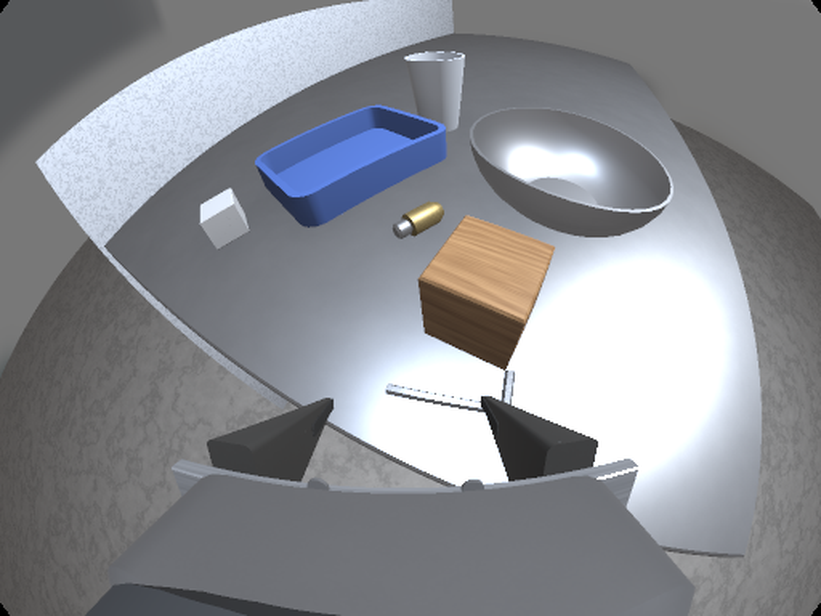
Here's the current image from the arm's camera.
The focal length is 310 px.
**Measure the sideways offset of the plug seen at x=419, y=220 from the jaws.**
Right: 0.7 cm

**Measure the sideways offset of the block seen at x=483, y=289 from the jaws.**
Right: 3.8 cm

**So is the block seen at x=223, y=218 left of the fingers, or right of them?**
Left

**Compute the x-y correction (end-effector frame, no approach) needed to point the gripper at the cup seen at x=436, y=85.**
Right: 3.1 cm / up: 30.9 cm

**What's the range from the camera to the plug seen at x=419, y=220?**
25.5 cm

